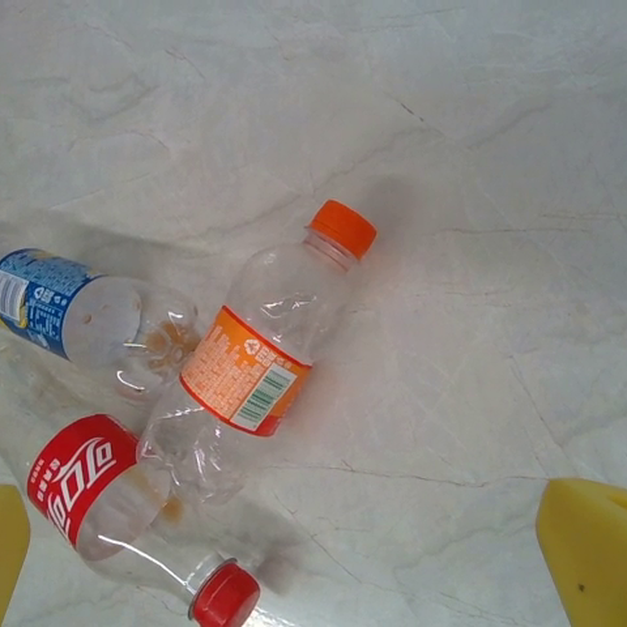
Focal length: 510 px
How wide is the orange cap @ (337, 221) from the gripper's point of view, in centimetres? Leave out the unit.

1.6

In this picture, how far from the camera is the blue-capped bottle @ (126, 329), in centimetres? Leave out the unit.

26.4

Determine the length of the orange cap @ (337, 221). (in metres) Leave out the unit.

0.028

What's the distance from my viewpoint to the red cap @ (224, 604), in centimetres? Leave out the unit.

22.4

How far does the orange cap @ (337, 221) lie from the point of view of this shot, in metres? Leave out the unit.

0.237

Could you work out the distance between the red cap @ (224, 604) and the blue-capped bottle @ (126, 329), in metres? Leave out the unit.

0.137

